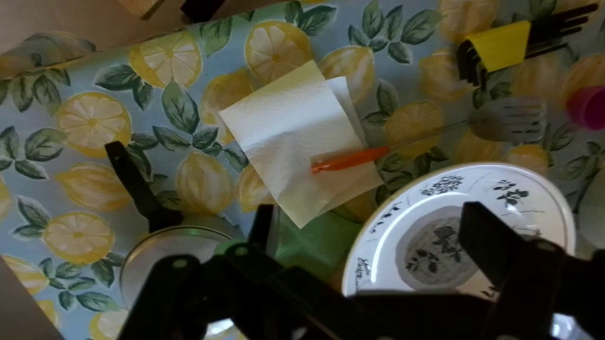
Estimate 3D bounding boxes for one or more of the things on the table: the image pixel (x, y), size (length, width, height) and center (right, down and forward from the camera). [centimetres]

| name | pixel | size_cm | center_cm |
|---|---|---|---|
| white paper napkin | [297, 121] | [18.1, 14.4, 2.8] | [0.8, -2.6, 43.1] |

